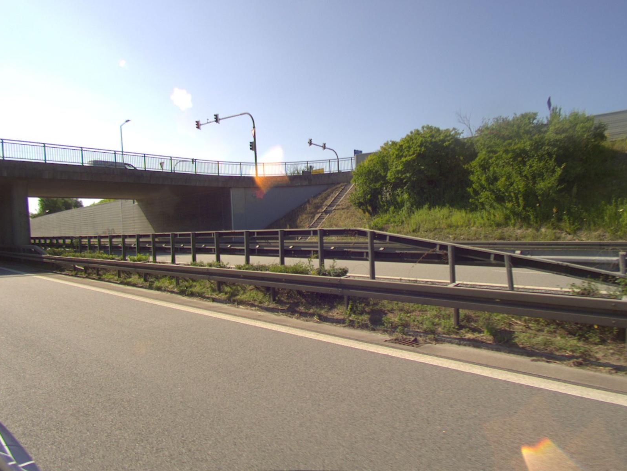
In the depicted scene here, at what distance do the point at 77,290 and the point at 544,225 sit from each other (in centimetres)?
2035

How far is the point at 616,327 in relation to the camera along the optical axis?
4.89m

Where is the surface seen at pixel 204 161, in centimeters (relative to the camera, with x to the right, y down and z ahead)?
(-920, -603, 3286)

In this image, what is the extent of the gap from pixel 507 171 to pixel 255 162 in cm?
2192

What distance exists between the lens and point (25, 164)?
23567mm

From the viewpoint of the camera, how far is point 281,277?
7.65 m

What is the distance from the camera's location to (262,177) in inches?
1407

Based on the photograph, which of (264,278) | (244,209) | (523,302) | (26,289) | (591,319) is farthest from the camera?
(244,209)

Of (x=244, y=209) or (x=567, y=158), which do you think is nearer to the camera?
(x=567, y=158)

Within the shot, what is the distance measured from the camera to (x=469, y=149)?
26.2 meters

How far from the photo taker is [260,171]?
117 feet

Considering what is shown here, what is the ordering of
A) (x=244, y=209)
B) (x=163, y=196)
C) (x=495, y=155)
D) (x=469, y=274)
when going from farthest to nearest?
(x=163, y=196) → (x=244, y=209) → (x=495, y=155) → (x=469, y=274)

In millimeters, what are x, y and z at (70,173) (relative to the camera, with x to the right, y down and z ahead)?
(-15933, -3961, 25288)

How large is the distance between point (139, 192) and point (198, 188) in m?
6.17

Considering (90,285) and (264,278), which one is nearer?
(264,278)

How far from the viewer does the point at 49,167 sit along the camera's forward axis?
24.4 m

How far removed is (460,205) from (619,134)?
381 inches

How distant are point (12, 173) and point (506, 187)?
28.3 metres

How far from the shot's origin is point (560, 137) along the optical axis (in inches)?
786

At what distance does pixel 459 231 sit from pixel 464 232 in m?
0.38

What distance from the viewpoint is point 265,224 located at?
3619 cm

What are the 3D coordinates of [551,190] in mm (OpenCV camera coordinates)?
(11656, -2158, 19449)

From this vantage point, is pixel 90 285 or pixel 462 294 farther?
pixel 90 285
